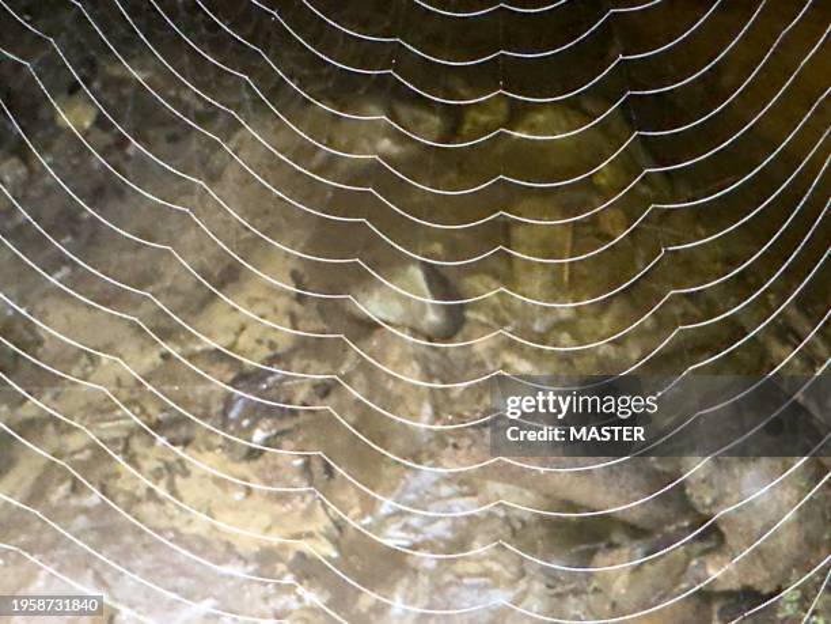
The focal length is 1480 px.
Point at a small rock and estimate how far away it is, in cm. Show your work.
Position in the image: (414, 307)
Edge pixels: (359, 290), (463, 314)
Apparent size = sqrt((463 - 359)**2 + (314 - 290)**2) = 107 px
True size ~ 11.0 cm
Distance = focal length * true size / apparent size = 1480 * 11.0 / 107 = 152.1 cm
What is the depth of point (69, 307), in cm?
149.3
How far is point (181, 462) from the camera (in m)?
1.43
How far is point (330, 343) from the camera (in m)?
1.49
